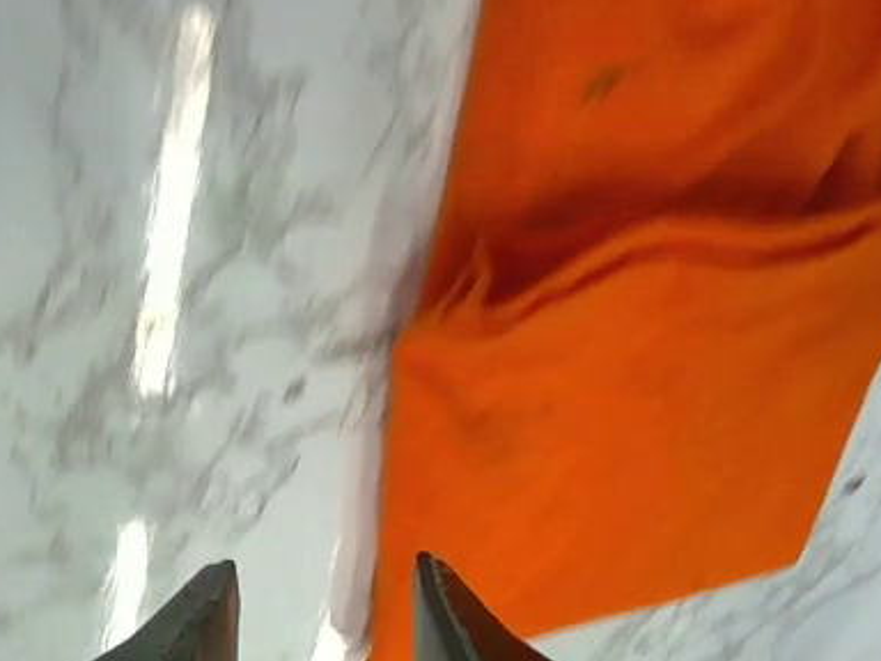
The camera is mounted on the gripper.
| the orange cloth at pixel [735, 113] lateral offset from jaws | 108 millimeters to the right. |
